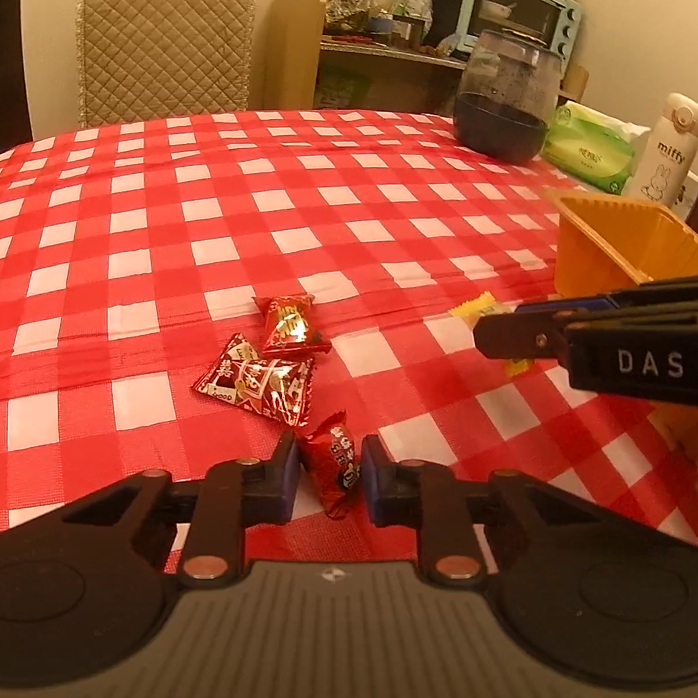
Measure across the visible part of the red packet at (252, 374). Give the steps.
Physical size ≈ 4.4 cm
Endpoints: (215, 361), (309, 396)
Apparent size = √((309 − 215)² + (396 − 361)²) = 100 px
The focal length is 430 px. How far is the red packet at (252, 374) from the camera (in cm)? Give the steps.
Distance from the camera = focal length × physical size ÷ apparent size = 430 × 4.4 ÷ 100 = 18.9 cm
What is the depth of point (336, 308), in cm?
23.5
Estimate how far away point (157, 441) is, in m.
0.165
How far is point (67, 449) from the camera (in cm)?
15.3
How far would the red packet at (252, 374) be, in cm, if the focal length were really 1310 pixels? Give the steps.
Distance from the camera = focal length × physical size ÷ apparent size = 1310 × 4.4 ÷ 100 = 57.6 cm
